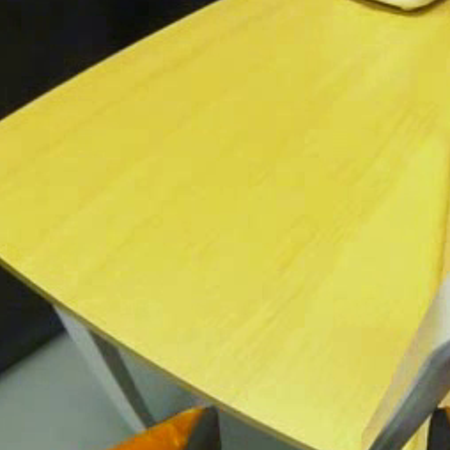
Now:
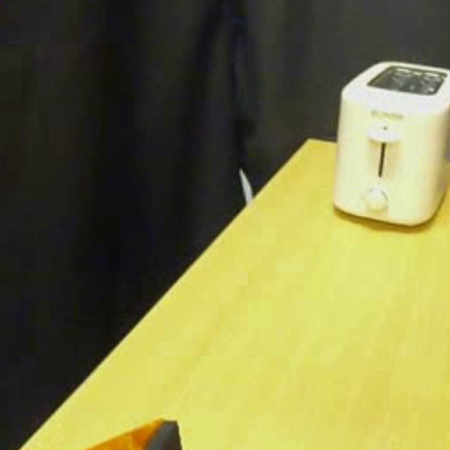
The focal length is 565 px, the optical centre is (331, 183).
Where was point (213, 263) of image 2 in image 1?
[211, 14]
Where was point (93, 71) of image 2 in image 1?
out of view
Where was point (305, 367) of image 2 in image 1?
[256, 85]
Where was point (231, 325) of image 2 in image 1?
[207, 52]
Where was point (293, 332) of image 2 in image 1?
[257, 62]
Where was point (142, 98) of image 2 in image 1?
out of view
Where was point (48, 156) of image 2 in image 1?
out of view
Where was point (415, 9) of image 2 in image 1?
out of view
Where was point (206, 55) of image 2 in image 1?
out of view
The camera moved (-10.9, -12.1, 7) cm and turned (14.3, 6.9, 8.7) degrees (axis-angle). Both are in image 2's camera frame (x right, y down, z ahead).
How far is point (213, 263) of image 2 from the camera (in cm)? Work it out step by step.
Match in image 1: (211, 14)
Lens distortion: too large to triangulate
Depth ≈ 52.4 cm
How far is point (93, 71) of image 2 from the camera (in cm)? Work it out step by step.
Match in image 1: out of view, so can't triangulate
Depth ≈ 58.7 cm
